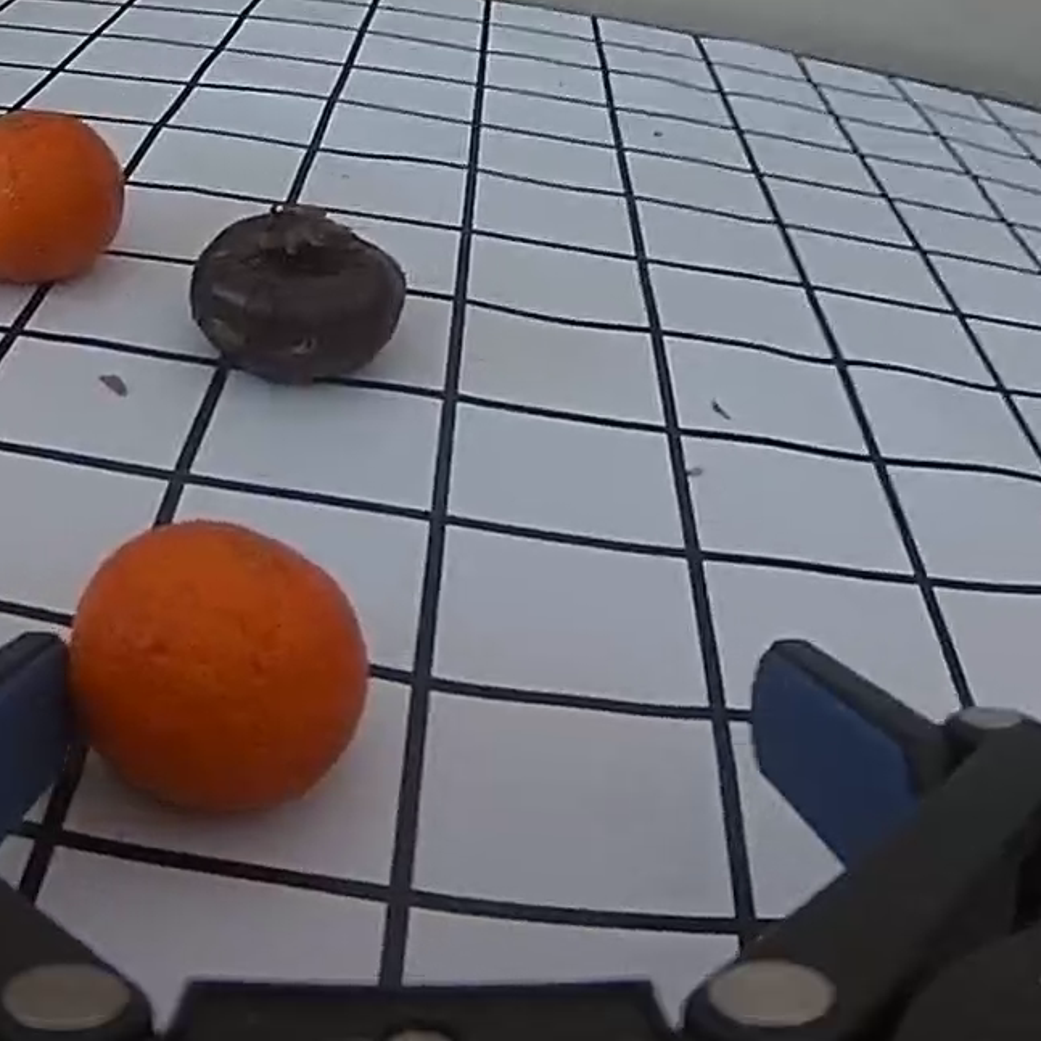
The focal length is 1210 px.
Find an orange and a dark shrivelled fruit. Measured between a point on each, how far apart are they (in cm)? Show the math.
Orange: pixel (213, 660), depth ≈ 12.6 cm
Dark shrivelled fruit: pixel (293, 298), depth ≈ 23.8 cm
Difference in the image plane ≈ 4.6 cm
Depth difference = 23.8 - 12.6 = 11.2 cm
Distance = √(difference in the image plane² + depth difference²) = √(4.6² + 11.2²) = 12.1 cm
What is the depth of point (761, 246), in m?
0.339
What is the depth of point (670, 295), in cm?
30.5
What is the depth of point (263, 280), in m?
0.239
